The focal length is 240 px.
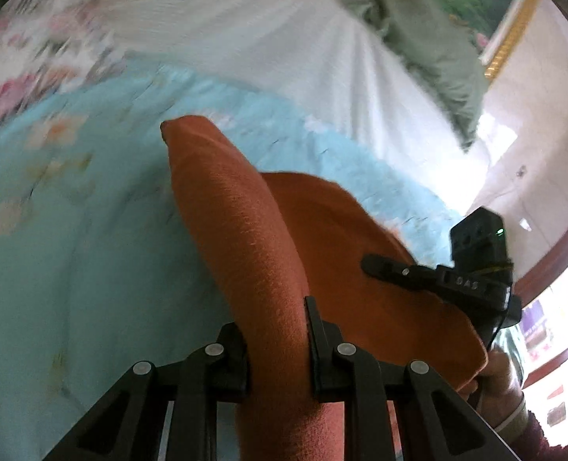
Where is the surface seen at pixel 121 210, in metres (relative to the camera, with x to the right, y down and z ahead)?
(-0.160, -0.022, 0.201)

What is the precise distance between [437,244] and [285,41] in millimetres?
564

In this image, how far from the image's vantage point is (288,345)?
82mm

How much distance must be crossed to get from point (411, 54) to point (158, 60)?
0.592 m

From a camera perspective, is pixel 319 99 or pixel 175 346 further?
pixel 319 99

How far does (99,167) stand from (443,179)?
0.965 m

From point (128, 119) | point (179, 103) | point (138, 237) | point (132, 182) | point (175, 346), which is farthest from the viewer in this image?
point (179, 103)

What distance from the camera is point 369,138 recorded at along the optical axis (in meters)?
0.592

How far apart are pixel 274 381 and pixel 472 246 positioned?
209 millimetres

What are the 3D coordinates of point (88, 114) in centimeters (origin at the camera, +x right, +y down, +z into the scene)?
(-28.4, -17.6, 24.0)

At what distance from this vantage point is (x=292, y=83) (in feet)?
1.555

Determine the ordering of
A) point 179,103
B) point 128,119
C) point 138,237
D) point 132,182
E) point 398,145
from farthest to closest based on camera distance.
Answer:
point 398,145
point 179,103
point 128,119
point 132,182
point 138,237

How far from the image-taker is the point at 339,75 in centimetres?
46.8

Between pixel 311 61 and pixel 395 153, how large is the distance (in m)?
0.362

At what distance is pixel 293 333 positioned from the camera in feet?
0.283

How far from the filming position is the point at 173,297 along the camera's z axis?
17.3cm

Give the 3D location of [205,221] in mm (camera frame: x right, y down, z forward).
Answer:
(-39, -5, 117)

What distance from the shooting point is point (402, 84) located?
50.0 cm

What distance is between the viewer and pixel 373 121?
0.562 m

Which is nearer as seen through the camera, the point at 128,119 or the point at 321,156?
the point at 128,119

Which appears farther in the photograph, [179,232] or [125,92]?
[125,92]

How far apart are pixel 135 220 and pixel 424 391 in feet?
0.804

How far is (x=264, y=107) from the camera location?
449 mm
